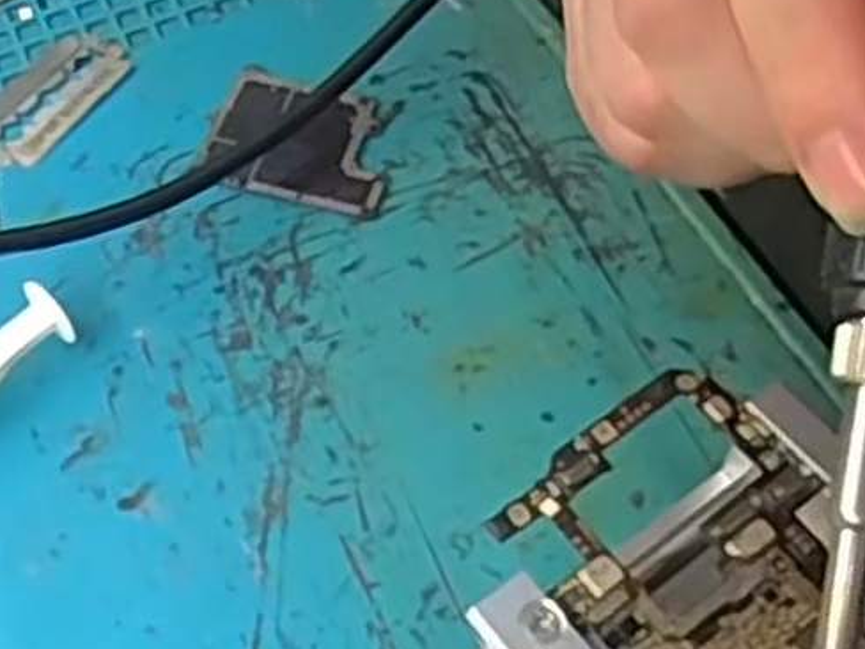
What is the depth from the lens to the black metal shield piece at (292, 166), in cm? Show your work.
Edge pixels: (209, 134), (387, 181)
Physical span parallel to the image plane ≈ 4.1 cm
Span in the image = √((387 − 209)² + (181 − 134)²) = 184 px
Focal length ≈ 1290 px
Distance from the camera = focal length × physical span ÷ span in the image = 1290 × 4.1 ÷ 184 = 28.7 cm
